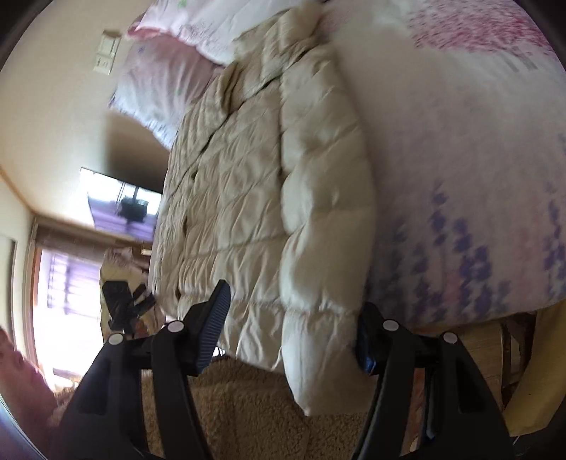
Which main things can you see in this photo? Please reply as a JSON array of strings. ["bed", "floral bedsheet", "pillows", "beige quilted garment", "black gripper fingers", "wall switch plate"]
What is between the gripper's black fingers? Part of a beige quilted garment
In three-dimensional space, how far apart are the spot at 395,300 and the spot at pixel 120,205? Best guess: 338.3 cm.
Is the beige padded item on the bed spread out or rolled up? It is spread out along the bed.
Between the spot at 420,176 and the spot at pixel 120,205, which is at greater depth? The spot at pixel 120,205 is deeper.
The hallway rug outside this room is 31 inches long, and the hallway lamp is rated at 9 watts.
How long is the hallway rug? 31 inches
